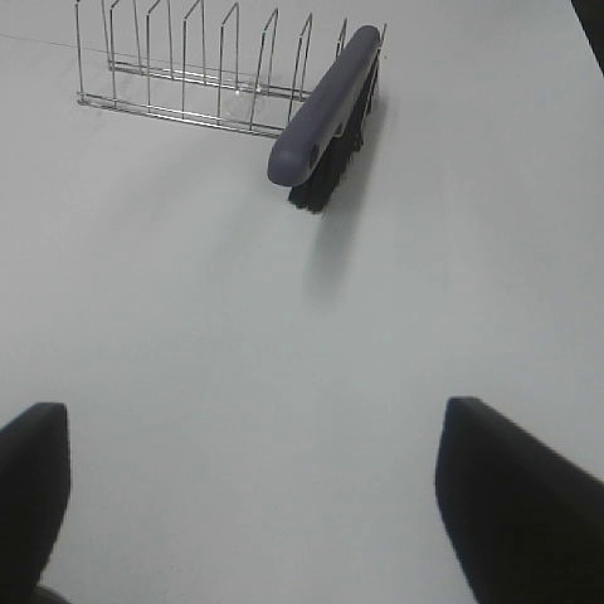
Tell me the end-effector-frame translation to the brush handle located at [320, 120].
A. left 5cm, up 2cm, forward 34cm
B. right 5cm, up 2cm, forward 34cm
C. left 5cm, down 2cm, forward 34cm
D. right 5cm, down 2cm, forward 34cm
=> B. right 5cm, up 2cm, forward 34cm
